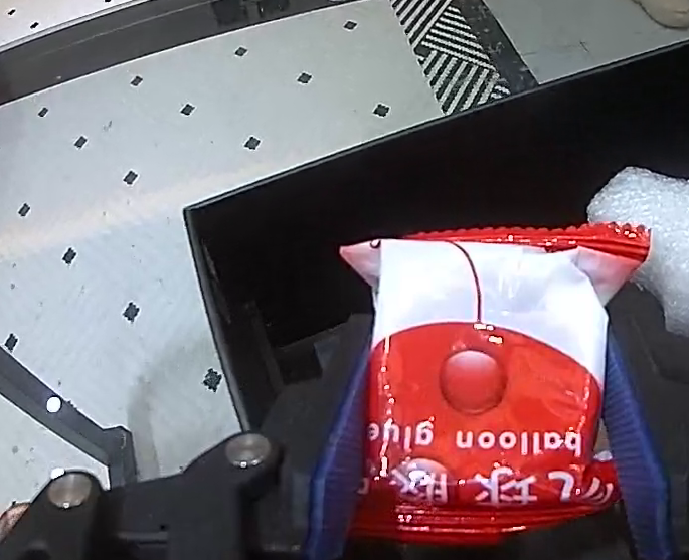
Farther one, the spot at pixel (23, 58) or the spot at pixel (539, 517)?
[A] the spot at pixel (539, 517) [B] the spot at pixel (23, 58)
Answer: B
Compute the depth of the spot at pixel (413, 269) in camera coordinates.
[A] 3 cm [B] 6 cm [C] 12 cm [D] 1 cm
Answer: C
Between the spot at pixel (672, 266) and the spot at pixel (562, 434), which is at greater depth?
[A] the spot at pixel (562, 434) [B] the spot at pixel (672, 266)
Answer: B
